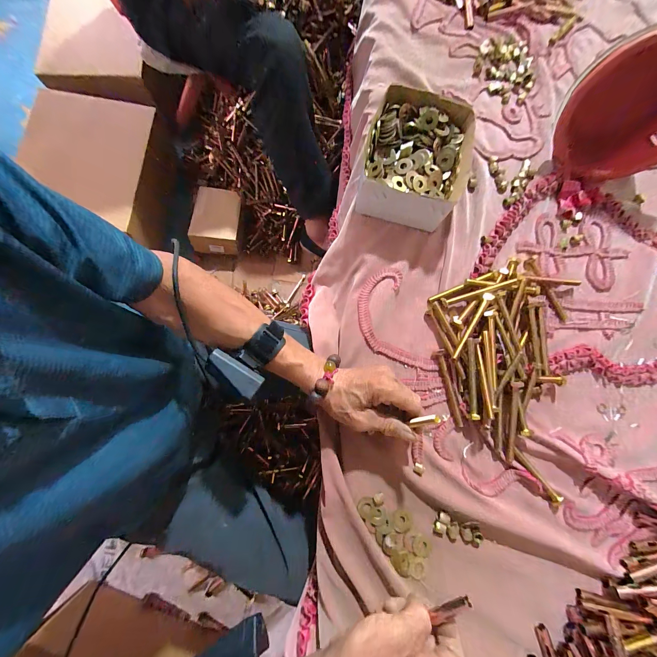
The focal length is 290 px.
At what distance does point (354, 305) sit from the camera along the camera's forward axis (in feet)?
1.392

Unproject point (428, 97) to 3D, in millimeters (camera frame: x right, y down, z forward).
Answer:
(146, -335, 418)

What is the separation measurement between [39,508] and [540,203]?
0.684 meters

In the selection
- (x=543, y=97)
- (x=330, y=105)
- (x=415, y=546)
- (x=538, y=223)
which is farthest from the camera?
(x=330, y=105)

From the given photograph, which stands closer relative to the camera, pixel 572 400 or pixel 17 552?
pixel 17 552

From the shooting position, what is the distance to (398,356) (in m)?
0.405

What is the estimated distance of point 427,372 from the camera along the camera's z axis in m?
0.402

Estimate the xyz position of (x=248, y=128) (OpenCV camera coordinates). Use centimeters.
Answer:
(-23.9, -59.7, 85.8)

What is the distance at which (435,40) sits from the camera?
534mm

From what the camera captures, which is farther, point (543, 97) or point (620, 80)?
point (543, 97)

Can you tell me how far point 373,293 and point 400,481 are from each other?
25.5cm

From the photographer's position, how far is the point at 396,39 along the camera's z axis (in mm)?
528

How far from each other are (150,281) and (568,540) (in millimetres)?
580

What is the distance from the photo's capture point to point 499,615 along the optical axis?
1.171 ft

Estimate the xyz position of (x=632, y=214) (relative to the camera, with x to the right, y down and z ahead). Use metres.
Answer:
(0.499, -0.188, 0.472)

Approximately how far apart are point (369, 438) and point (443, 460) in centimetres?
10.1

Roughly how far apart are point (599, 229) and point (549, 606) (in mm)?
541

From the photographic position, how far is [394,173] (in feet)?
1.406

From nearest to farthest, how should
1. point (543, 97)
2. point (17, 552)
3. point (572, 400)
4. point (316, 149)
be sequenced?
point (17, 552) < point (572, 400) < point (543, 97) < point (316, 149)

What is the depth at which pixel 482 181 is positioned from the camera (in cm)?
46.6

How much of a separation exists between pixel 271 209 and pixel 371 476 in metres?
0.803

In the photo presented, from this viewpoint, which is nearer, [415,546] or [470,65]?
[415,546]

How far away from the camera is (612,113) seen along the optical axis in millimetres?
432
